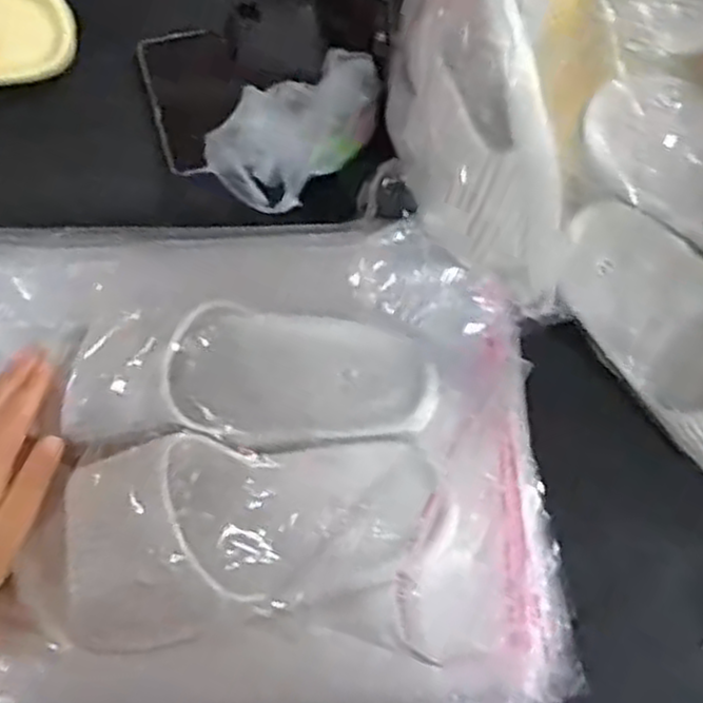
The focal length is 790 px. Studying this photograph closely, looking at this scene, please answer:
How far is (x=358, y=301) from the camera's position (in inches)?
21.77

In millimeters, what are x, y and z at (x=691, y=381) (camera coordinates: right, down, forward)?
(219, 19, 489)

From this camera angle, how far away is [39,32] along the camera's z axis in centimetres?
68.3

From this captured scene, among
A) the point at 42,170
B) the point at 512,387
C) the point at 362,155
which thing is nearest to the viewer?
the point at 512,387

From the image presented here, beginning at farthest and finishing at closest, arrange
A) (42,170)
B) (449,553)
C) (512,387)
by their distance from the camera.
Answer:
(42,170) > (512,387) > (449,553)

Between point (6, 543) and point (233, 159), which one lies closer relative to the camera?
point (6, 543)

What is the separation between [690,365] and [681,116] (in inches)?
6.14

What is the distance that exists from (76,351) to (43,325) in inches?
1.42

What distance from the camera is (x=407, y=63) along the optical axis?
0.554m

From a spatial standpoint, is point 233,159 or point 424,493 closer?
point 424,493

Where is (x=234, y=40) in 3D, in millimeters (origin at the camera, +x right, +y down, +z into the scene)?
(-112, -302, 778)

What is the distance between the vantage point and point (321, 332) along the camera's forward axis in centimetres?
51.7

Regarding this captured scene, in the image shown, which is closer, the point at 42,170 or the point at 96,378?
the point at 96,378

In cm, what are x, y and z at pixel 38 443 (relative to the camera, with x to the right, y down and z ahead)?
(-18.8, 5.6, 49.8)

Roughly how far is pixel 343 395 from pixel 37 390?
7.63 inches

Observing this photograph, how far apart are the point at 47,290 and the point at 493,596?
35.2cm

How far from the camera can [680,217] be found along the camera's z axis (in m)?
0.469

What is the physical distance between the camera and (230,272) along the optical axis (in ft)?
1.781

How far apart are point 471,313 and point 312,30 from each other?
40.2 cm

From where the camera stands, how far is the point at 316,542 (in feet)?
1.574

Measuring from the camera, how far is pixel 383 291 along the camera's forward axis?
0.556 m

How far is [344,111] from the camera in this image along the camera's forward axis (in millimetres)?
618

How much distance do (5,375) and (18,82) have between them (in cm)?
30.6
